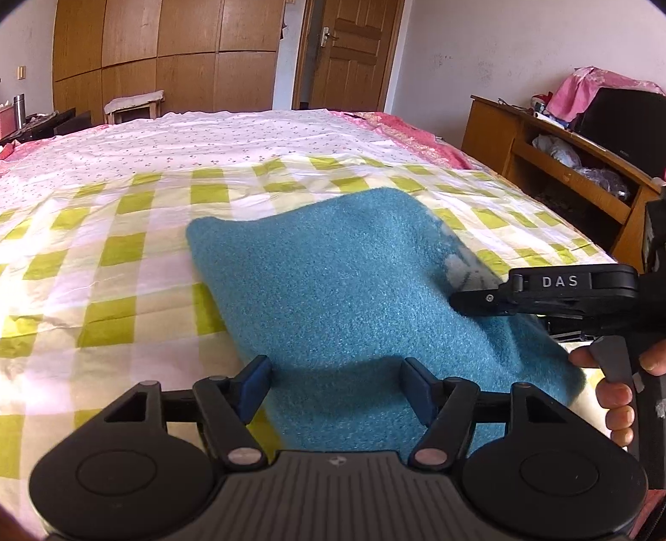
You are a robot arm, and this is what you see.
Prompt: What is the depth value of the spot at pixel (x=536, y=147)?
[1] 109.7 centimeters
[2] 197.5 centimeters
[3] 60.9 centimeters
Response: 1

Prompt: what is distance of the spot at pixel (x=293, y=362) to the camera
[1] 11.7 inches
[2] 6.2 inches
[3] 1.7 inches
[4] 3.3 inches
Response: 2

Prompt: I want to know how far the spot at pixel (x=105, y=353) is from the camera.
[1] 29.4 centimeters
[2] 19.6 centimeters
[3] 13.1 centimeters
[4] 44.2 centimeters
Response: 2

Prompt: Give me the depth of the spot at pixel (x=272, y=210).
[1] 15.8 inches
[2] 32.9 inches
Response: 1

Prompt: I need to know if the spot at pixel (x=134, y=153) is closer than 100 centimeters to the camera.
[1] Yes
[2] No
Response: 1

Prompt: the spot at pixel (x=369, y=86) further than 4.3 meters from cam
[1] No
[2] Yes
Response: 1

